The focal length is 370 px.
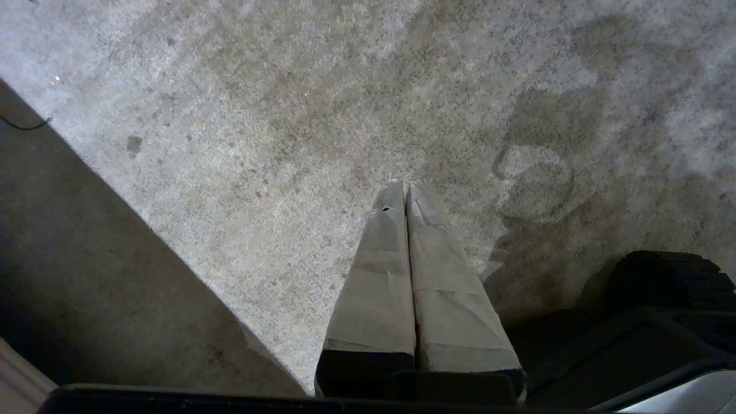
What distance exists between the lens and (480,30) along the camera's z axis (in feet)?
1.374

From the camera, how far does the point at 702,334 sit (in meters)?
0.296

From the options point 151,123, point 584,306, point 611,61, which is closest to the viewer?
point 611,61

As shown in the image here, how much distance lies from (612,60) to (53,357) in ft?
2.909

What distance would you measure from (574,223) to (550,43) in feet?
0.733

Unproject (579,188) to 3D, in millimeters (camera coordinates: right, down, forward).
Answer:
(267, -30, 466)

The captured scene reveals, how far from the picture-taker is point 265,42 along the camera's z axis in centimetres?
43.3

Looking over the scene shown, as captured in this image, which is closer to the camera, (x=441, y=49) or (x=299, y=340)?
(x=441, y=49)

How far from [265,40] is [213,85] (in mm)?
85

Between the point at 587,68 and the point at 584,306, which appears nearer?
the point at 587,68

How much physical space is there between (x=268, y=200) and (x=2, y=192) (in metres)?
0.370

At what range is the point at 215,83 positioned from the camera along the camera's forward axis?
1.474 feet

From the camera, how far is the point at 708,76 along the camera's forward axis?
0.421m

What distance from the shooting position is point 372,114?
0.451m

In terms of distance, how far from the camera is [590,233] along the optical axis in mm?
483

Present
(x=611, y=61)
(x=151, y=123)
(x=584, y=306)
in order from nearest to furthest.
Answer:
(x=611, y=61)
(x=151, y=123)
(x=584, y=306)

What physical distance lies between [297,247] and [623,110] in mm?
439

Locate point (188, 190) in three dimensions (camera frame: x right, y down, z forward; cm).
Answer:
(-23.8, -2.9, 49.1)

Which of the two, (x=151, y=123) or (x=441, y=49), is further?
(x=151, y=123)

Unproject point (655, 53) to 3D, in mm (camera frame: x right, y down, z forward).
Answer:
(325, -180, 417)

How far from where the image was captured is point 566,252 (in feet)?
1.617

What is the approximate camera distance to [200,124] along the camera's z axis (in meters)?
0.465

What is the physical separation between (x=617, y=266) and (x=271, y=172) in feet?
1.547
